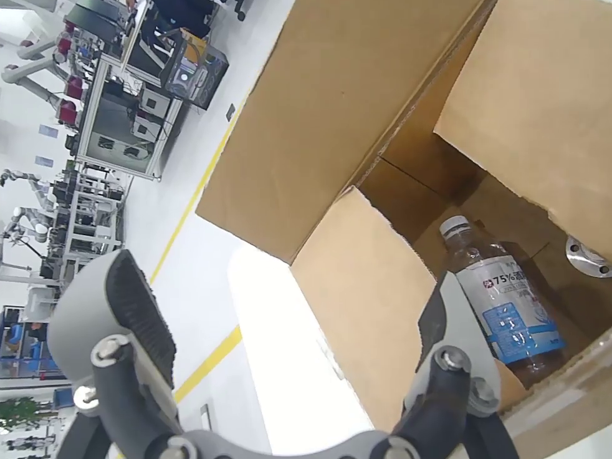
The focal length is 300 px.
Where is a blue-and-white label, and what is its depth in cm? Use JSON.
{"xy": [520, 330], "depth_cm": 24.7}
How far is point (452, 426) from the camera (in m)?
0.068
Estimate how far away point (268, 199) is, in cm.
30.9
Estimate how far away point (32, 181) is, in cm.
414.0
